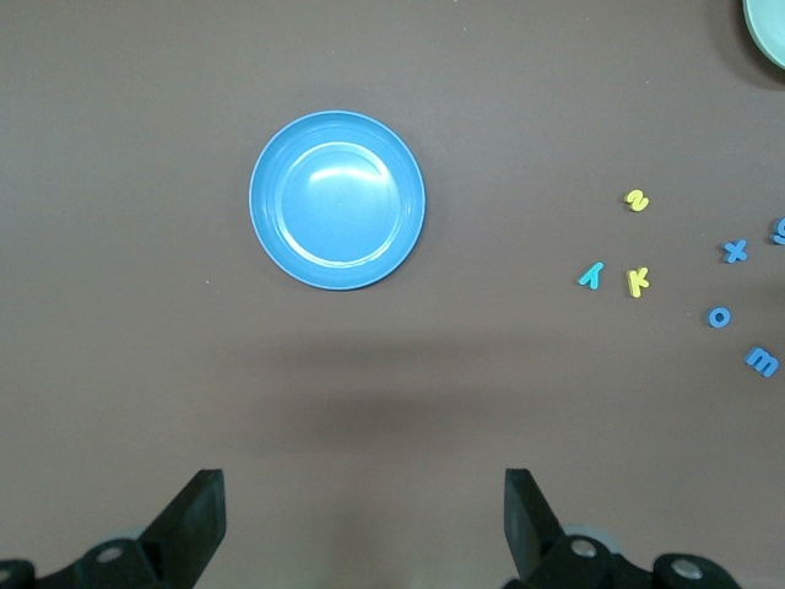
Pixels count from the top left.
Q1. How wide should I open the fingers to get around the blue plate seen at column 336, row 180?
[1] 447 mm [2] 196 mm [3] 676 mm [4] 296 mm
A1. [2] 196 mm

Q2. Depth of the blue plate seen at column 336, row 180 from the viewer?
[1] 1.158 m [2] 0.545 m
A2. [2] 0.545 m

